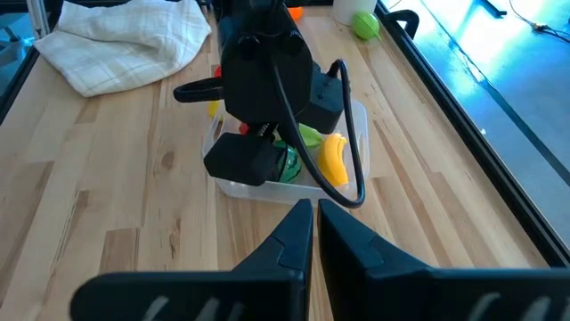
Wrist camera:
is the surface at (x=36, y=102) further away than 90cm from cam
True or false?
false
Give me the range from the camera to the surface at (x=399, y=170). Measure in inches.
17.5in
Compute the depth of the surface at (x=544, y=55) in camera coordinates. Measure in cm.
272.3cm
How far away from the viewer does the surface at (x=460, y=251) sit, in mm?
376mm
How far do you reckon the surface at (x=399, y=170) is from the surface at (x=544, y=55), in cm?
336.6cm
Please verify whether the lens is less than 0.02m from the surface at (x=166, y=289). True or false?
false
